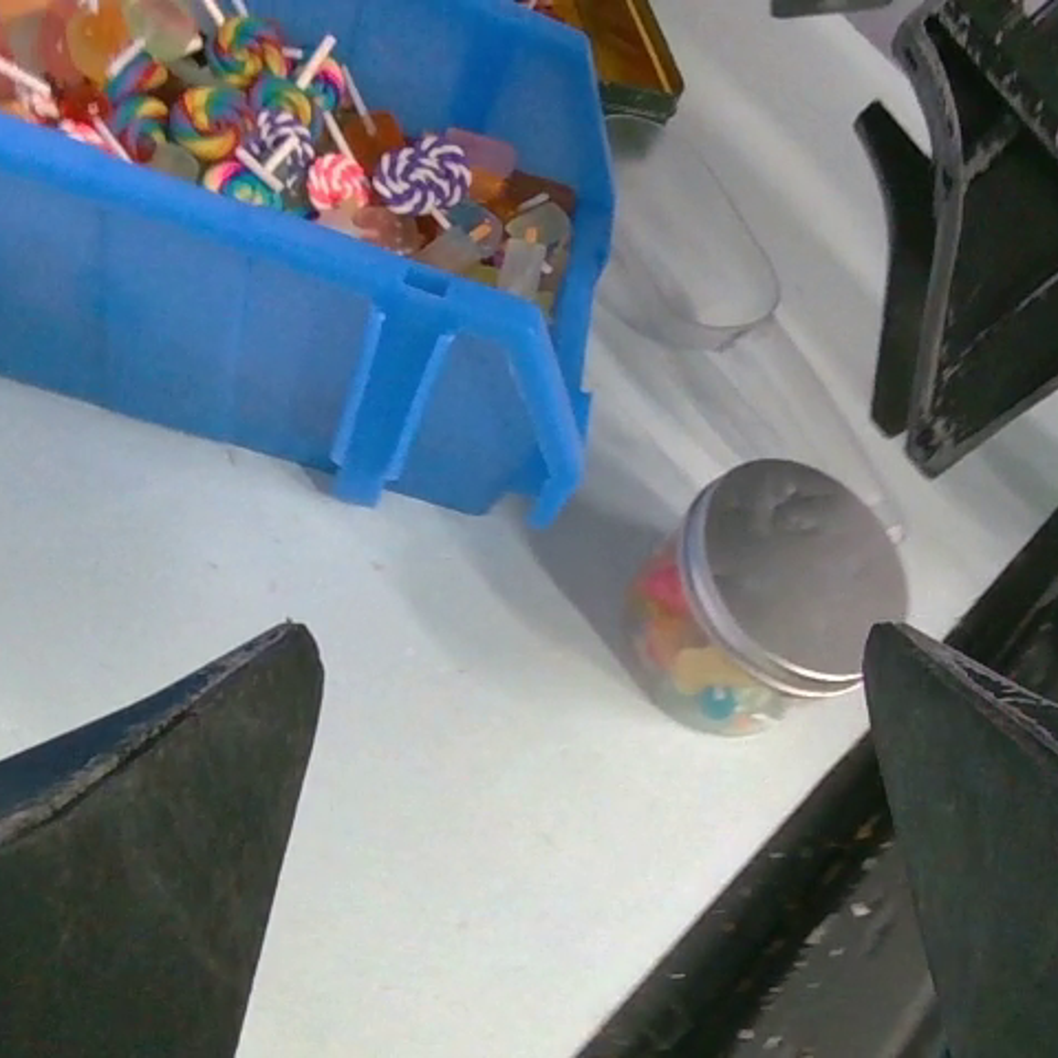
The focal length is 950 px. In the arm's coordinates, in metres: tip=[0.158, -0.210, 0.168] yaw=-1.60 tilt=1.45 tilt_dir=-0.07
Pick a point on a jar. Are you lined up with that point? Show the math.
Jar: pixel (770, 583)
Where the gripper would land if it went straight down: (375, 868)
Offset right in the image ≈ 0.104 m
Offset up in the image ≈ 0.083 m
Image right, in the arm's axes = (cos(yaw), sin(yaw)) = (cos(-1.60), sin(-1.60)) = (-0.029, -1.000)
Image up, in the arm's axes = (-sin(yaw), cos(yaw)) = (1.000, -0.029)
Move = offset right × image right + offset up × image up = 0.104 × (-0.029, -1.000) + 0.083 × (1.000, -0.029) = (0.080, -0.106) m
Goal = tip + move = (0.158, -0.210) + (0.080, -0.106) = (0.238, -0.316) m
Length of the move = √(0.080² + (-0.106)²) = 0.133 m
Lined up (within 0.02 m)? 0.133 ≥ 0.02, so no
